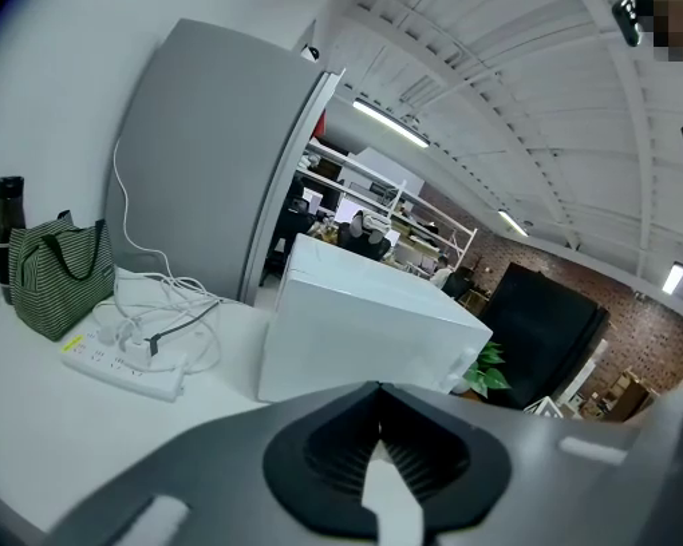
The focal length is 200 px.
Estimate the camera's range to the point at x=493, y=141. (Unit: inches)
Roughly 79.0 inches.
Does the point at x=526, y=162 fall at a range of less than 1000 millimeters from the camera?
No.
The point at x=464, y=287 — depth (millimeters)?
Close to 2734 millimeters.
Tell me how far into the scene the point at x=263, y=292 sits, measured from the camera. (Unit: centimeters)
I'd estimate 211.9 centimeters.
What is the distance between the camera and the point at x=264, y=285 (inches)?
Somewhere near 88.3 inches.
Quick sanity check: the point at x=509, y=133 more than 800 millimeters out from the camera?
Yes.
